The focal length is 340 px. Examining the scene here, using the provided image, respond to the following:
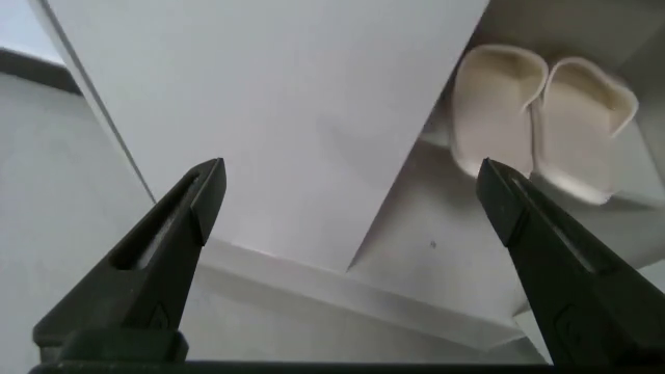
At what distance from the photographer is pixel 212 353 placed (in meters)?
0.455

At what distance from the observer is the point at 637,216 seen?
0.302 metres

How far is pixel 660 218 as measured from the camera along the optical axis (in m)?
0.283

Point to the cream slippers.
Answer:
(546, 114)

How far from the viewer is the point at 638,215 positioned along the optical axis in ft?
0.986

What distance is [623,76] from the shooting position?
35.7 cm

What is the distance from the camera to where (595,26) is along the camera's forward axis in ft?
1.148

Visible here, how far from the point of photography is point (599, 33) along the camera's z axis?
1.160 feet

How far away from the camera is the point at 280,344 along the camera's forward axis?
458 millimetres

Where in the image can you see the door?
(269, 114)
